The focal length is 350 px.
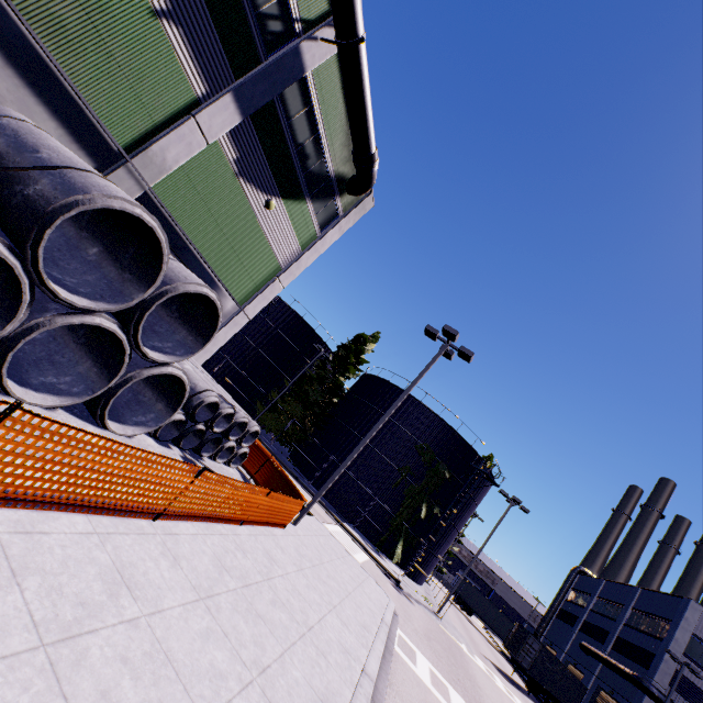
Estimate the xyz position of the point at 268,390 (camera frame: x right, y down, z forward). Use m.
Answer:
(-9.47, 4.45, 40.12)

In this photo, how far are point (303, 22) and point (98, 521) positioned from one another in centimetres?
1587

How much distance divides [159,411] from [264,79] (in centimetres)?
1157

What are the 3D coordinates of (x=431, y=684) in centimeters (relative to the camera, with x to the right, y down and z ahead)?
(254, 1063, 1120)

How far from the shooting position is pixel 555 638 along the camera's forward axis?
1812 inches

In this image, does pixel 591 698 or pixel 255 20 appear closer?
pixel 255 20

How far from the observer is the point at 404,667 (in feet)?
34.8

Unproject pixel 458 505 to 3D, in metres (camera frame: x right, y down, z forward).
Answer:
(9.70, 13.98, 31.84)

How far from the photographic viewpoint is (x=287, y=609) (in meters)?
7.00

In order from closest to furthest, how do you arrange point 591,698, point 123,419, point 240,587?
point 240,587
point 123,419
point 591,698

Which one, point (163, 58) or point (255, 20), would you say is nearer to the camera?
point (163, 58)

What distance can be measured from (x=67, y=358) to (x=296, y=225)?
40.2 ft

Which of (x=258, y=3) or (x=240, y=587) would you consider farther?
(x=258, y=3)

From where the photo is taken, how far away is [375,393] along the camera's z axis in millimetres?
35469

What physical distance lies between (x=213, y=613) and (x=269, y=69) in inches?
601

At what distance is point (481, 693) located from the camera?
15.9 metres

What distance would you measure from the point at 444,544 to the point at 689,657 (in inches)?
831

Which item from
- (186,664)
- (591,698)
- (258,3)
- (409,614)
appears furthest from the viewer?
(591,698)

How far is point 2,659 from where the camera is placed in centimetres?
263

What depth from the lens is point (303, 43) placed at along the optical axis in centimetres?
1252

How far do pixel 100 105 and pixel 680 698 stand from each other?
169ft

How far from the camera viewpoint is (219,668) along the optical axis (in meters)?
4.26

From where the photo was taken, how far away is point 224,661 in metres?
4.43
